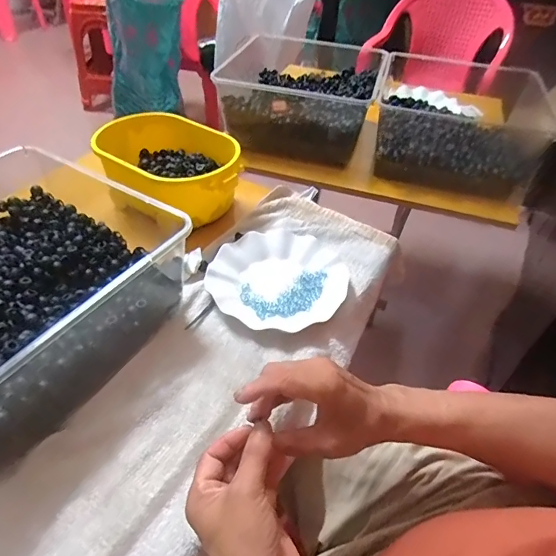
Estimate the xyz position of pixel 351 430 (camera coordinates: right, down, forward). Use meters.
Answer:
(0.062, 0.128, 0.352)

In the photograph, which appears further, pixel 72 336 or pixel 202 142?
pixel 202 142

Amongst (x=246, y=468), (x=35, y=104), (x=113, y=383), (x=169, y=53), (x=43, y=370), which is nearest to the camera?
(x=246, y=468)

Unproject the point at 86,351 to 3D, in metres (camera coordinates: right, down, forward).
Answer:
(-0.185, 0.071, 0.404)

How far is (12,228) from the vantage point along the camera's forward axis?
1.734 ft

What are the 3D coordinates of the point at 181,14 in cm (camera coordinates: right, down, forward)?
(-34.6, -94.5, 150.3)

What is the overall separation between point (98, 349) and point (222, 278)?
198mm

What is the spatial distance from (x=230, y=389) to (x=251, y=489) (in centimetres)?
16.2

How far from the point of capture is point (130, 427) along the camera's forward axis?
42.8 cm

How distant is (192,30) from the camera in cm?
160.3

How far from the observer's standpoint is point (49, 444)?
0.40m

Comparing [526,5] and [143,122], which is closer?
[143,122]

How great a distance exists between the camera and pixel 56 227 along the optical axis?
534 mm

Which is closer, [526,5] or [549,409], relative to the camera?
[549,409]

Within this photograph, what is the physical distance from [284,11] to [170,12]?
1.389ft

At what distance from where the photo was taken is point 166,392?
1.507ft

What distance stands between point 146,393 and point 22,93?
2407 mm

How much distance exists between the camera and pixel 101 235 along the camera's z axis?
52.3 centimetres

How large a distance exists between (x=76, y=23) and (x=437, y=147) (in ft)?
5.75

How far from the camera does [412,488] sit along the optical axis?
437 millimetres

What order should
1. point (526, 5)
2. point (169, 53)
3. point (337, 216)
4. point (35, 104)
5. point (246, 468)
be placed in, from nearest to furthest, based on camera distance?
1. point (246, 468)
2. point (337, 216)
3. point (169, 53)
4. point (526, 5)
5. point (35, 104)

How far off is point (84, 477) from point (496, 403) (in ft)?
1.28

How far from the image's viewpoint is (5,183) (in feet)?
5.34
